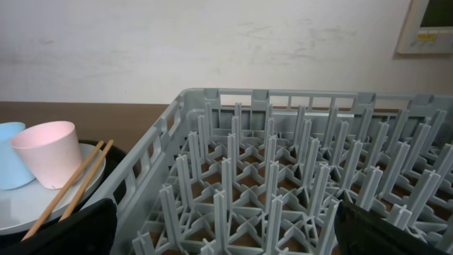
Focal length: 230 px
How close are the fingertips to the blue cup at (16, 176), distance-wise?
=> ~39.9 cm
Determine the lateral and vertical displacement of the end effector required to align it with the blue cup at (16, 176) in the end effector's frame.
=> left by 31.3 cm, down by 13.8 cm
